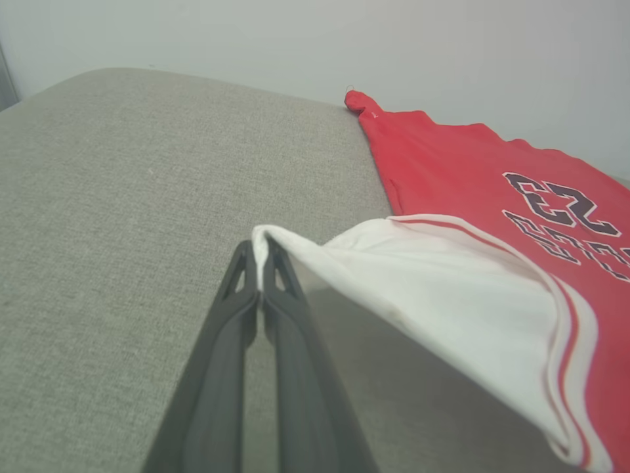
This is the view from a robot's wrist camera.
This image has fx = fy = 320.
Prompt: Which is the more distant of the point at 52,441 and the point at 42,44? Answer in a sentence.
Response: Looking at the point at 52,441 and the point at 42,44, the one further back is the point at 42,44.

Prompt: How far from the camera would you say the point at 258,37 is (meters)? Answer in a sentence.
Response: The z-distance from the camera to the point at 258,37 is 0.546m.

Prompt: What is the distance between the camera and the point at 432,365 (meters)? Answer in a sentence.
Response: The distance from the camera to the point at 432,365 comes out to 0.181m.

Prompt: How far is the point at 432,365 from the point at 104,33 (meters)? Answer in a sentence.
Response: The distance from the point at 432,365 to the point at 104,33 is 0.748m.

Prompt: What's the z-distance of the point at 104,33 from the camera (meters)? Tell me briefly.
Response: The camera is separated from the point at 104,33 by 0.543m.

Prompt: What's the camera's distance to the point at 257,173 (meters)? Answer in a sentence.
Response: Looking through the camera, the point at 257,173 is about 0.258m away.

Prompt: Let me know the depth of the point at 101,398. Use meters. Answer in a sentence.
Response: The distance from the camera to the point at 101,398 comes out to 0.134m.

